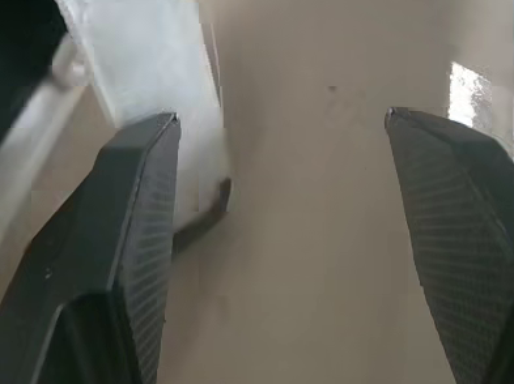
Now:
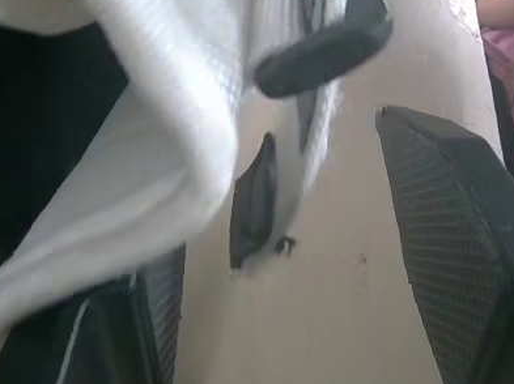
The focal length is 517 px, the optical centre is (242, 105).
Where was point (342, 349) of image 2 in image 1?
[273, 161]
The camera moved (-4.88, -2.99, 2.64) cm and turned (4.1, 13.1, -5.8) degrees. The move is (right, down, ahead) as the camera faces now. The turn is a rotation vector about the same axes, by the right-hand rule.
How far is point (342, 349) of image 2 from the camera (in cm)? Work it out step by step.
Match in image 1: (273, 161)
Lens distortion: small
With the camera's turn undone = (273, 161) rotated by (-4.1, -13.1, 5.8) degrees = (146, 197)
Disparity in x = 146 - 342 = -196 px
Pixels from centre = 146 - 242 = -96 px
Depth = (focal length * move right - pixels from centre * move ahead) / disparity = (517 * (-4.88) - (-96) * 2.64) / (-196) = (-2522.96 - (-253.44)) / (-196) = -2269.52 / (-196) = 11.6 cm
